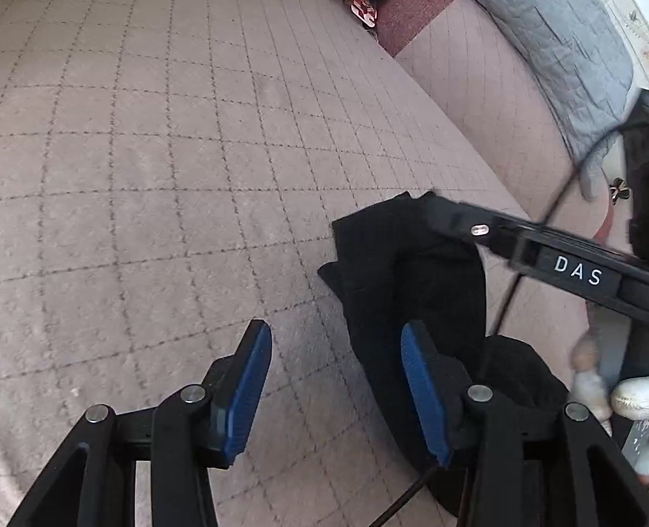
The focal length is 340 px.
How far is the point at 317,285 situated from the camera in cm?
19.0

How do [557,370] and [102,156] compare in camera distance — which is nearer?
[102,156]

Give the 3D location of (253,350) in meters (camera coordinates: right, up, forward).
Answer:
(-0.021, -0.026, 0.096)

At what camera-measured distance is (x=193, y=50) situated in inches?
7.75

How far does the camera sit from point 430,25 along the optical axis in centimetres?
46.2

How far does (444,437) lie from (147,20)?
0.292 meters

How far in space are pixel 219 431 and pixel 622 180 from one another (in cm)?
118.2

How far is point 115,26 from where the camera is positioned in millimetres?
157

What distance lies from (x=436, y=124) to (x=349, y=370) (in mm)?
419

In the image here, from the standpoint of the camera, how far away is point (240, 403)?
0.078 meters

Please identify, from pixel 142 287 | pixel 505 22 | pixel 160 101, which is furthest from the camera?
pixel 505 22

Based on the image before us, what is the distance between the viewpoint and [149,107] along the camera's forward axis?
159mm

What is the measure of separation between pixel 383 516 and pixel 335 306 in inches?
5.02

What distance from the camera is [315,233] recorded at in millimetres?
206

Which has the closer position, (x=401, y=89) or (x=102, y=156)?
(x=102, y=156)

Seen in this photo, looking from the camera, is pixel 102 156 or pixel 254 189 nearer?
pixel 102 156

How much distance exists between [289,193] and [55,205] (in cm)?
13.6

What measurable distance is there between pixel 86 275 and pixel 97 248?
0.51 inches

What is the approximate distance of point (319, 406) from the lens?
160 millimetres

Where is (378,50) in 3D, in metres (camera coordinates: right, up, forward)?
(0.085, 0.337, 0.457)

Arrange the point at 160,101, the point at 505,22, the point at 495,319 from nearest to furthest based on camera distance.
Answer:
the point at 160,101, the point at 495,319, the point at 505,22

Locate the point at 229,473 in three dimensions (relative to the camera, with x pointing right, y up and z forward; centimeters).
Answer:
(-4.0, -8.8, 11.8)

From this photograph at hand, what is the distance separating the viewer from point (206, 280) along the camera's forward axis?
0.149 meters
